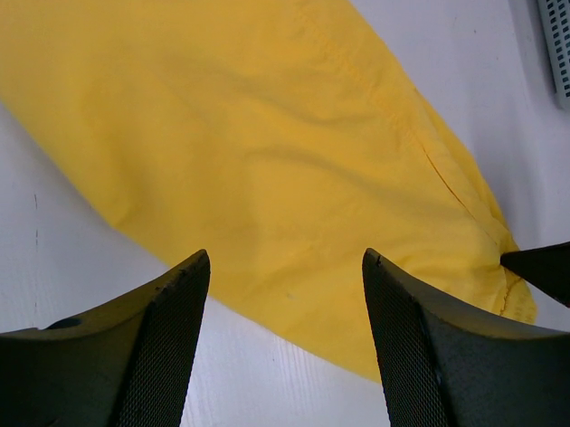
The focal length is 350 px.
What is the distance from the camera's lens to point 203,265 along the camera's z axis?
14.2cm

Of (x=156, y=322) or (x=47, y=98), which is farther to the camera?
(x=47, y=98)

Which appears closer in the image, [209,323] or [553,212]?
[209,323]

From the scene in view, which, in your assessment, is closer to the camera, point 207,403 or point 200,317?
point 200,317

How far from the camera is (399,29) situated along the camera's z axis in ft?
1.32

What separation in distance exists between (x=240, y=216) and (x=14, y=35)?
200 mm

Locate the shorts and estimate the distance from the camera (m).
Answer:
[268,149], 0.296 m

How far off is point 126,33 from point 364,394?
368 millimetres

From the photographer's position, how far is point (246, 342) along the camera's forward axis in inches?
11.41

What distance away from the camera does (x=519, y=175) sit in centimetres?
45.5

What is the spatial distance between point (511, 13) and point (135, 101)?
1.702 feet

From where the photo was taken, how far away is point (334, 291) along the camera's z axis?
31.1 centimetres

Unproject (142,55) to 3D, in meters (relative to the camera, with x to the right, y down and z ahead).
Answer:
(-0.111, -0.122, 0.276)

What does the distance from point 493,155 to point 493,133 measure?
0.03 meters

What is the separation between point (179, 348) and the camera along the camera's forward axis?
111 millimetres

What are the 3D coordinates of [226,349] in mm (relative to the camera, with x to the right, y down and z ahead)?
(-47, 108, 283)

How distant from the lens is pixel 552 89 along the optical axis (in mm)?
507

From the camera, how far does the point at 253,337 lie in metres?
0.29
